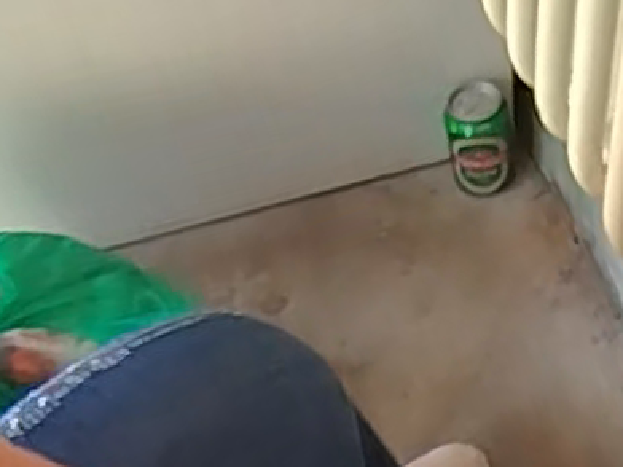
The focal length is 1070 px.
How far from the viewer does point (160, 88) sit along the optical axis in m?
1.031

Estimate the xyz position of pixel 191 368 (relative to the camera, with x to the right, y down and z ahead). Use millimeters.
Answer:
(-45, 52, 436)

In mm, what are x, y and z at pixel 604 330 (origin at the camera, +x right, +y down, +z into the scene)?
(271, 91, 973)

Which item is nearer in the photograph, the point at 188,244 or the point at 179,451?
the point at 179,451

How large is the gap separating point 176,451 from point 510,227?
0.699m

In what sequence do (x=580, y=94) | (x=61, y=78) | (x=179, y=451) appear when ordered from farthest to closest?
1. (x=61, y=78)
2. (x=580, y=94)
3. (x=179, y=451)

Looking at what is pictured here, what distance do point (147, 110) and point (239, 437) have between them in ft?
2.191

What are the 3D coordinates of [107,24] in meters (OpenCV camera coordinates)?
(-0.178, -0.186, 0.971)

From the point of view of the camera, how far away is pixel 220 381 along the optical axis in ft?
1.415

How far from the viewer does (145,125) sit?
105.5 centimetres

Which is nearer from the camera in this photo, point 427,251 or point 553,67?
point 553,67

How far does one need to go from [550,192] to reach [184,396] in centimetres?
71.4

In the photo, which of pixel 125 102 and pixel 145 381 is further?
pixel 125 102

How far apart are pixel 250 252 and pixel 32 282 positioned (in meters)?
0.322

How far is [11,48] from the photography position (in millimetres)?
985

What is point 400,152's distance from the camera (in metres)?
1.114

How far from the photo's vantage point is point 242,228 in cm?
115.3

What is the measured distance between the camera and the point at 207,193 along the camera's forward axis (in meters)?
1.116

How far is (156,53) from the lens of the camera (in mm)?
999

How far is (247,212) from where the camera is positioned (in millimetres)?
1141

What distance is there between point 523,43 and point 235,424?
0.317 m

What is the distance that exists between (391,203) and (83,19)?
0.353 meters

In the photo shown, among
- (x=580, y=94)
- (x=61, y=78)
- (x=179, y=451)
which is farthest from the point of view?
(x=61, y=78)
